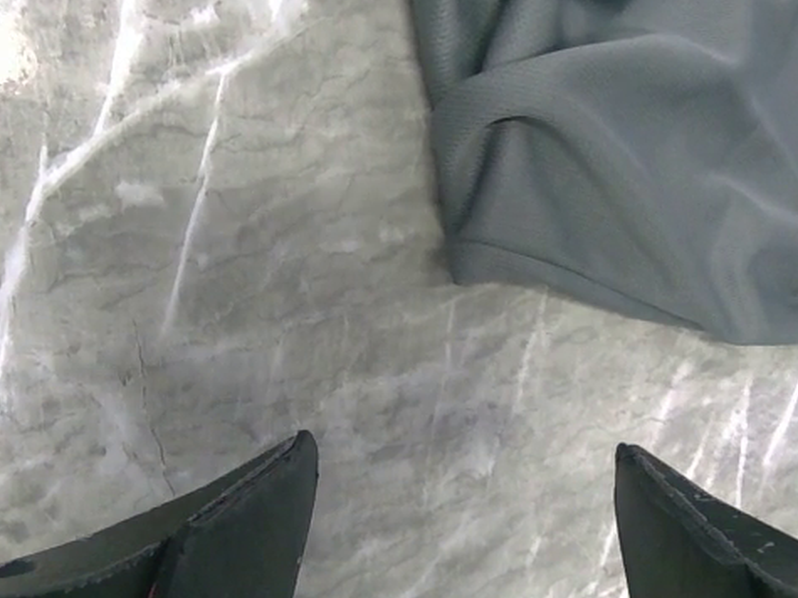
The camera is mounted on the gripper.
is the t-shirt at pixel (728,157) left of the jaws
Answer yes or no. No.
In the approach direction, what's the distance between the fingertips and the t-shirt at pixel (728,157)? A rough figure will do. 13 centimeters.
